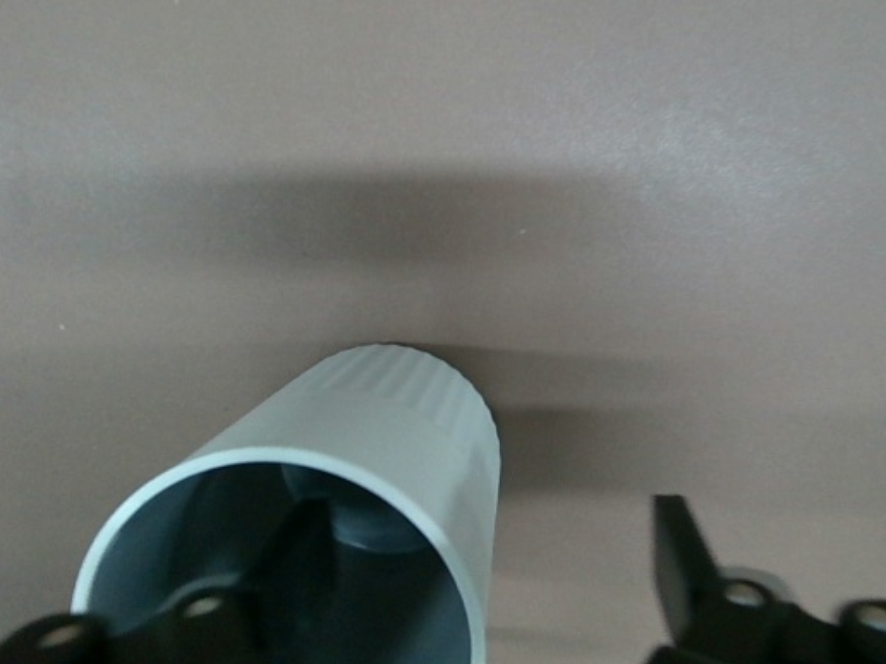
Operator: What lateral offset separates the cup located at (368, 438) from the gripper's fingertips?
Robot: left: 2.6 centimeters
